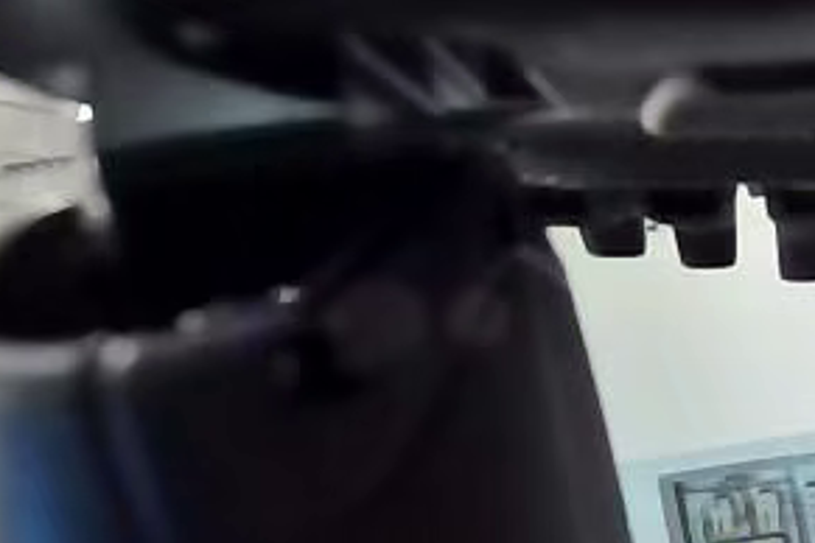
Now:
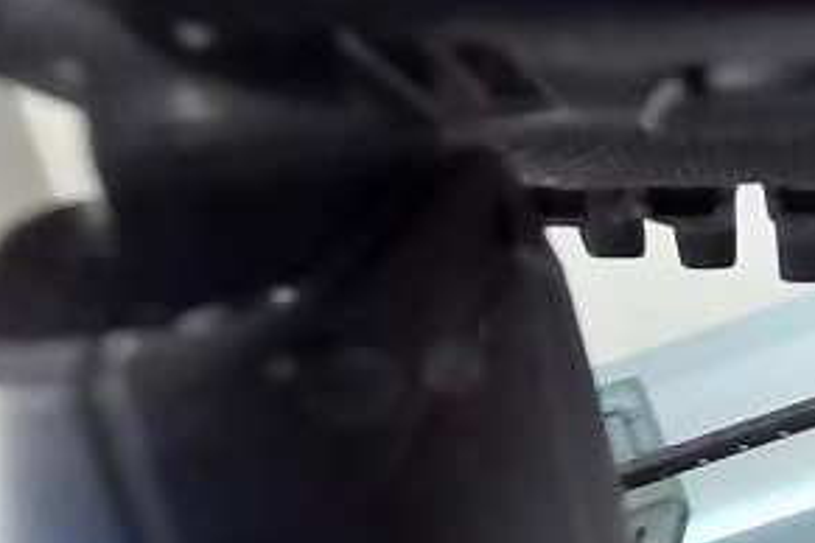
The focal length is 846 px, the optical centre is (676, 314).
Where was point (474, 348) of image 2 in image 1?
on the gripper
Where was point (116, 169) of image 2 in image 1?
on the gripper
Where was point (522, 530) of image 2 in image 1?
on the gripper
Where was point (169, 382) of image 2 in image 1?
on the gripper
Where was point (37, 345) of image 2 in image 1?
on the gripper
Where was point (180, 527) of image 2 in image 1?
on the gripper
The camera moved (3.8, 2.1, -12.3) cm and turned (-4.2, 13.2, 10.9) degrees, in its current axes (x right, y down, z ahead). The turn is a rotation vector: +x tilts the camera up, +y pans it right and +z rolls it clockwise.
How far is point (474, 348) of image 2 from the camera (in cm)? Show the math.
In image 1: it moves with the camera, so can't triangulate
Estimated depth ≈ 6.1 cm
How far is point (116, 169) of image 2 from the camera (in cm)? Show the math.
In image 1: it moves with the camera, so can't triangulate
Estimated depth ≈ 5.8 cm
